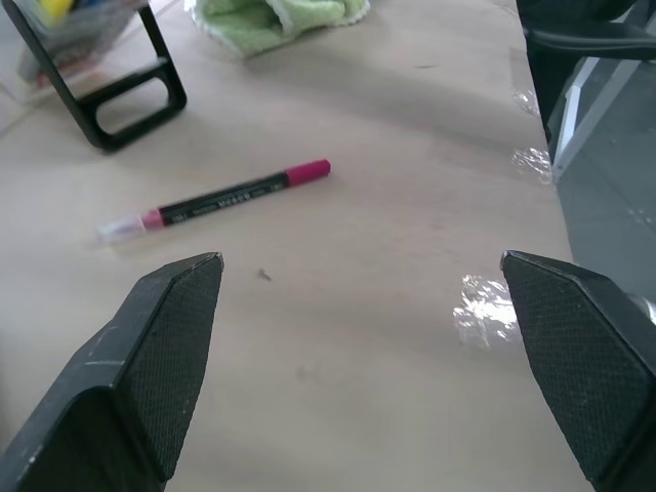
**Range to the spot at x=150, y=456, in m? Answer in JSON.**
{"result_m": 0.063}

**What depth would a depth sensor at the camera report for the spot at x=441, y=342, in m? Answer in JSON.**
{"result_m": 0.195}

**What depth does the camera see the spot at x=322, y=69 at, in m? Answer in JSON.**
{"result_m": 0.361}

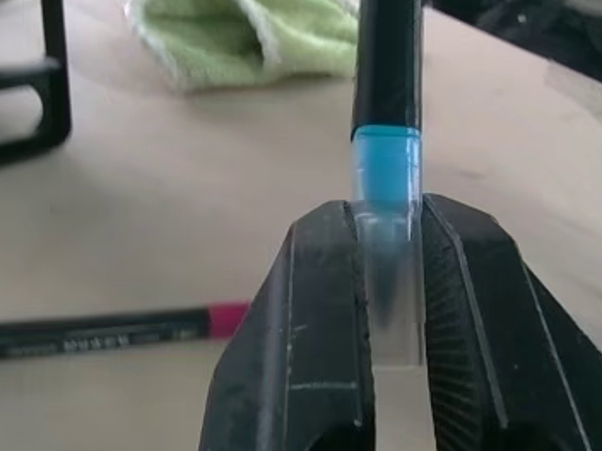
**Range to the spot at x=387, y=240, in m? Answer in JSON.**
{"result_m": 0.093}

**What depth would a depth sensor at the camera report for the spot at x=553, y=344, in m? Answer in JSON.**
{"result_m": 0.066}

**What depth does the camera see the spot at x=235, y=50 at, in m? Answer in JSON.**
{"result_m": 0.374}

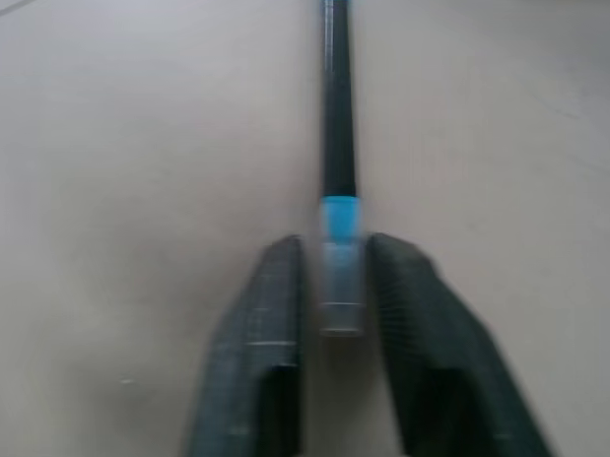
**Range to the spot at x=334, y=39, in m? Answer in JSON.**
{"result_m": 0.127}

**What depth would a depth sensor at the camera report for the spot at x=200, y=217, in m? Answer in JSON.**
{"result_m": 0.106}

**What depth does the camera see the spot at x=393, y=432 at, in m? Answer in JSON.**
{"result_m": 0.071}

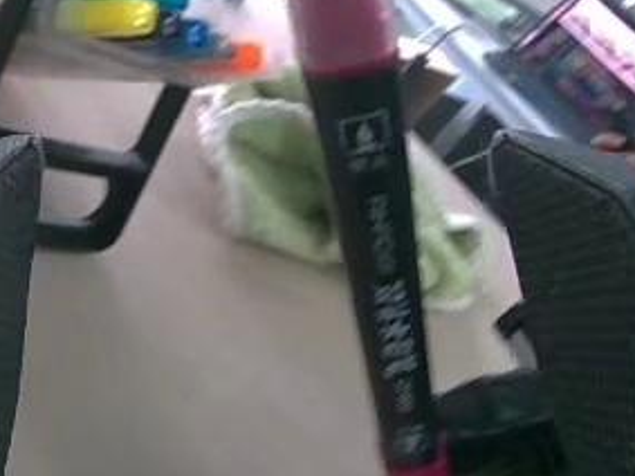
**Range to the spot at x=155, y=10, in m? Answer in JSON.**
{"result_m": 0.240}

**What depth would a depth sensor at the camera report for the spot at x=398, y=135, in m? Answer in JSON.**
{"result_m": 0.133}

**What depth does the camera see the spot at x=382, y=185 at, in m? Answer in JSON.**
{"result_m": 0.136}

